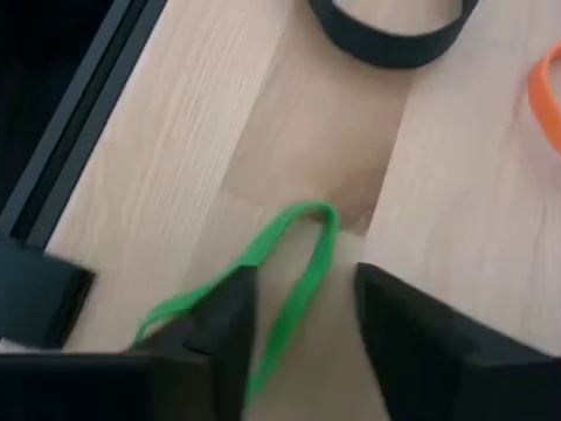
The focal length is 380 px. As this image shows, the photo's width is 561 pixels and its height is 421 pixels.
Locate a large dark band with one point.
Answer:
(389, 29)

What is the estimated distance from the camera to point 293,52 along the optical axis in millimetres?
104

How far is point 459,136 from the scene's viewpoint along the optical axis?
99 mm

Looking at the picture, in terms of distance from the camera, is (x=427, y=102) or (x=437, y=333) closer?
(x=437, y=333)

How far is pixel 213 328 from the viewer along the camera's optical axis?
6.7 centimetres

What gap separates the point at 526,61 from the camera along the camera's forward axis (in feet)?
0.339

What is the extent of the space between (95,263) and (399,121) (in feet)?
0.287

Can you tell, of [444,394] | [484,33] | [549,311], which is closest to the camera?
[444,394]

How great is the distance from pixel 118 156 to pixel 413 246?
77 mm

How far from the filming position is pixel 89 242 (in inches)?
3.84

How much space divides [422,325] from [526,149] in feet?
0.199

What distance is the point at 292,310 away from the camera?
0.298 ft

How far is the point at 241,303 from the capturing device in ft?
0.261

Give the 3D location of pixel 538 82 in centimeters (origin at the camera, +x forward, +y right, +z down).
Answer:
(10.0, 6.7, -3.3)

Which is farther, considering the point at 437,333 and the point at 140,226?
the point at 140,226

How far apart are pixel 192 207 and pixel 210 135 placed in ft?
0.065

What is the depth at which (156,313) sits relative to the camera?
0.301ft

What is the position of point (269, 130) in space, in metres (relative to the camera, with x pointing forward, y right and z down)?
(0.099, -0.003, -0.021)
